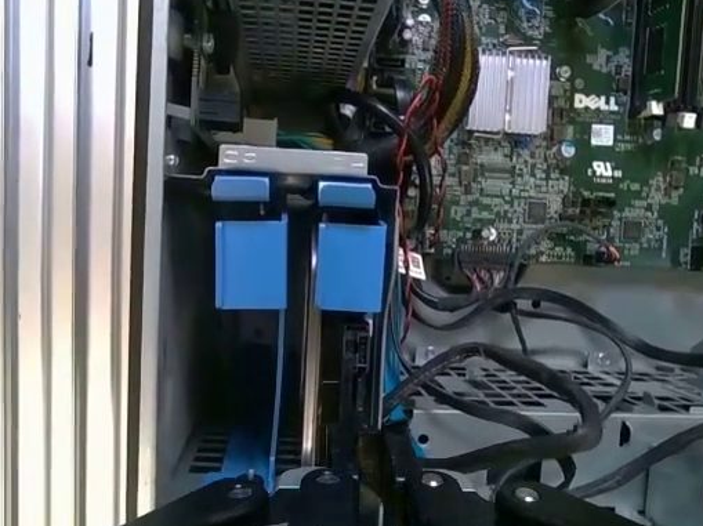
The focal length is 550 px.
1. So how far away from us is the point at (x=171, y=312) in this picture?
16.9 cm.
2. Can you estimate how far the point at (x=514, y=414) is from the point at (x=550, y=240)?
12.8 cm.
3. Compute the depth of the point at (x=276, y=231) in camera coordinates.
16.2 cm.
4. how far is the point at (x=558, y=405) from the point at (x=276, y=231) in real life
16.3 cm.
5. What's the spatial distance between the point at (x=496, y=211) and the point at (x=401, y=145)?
9.9 cm.
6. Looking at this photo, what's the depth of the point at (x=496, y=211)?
31.1 cm.
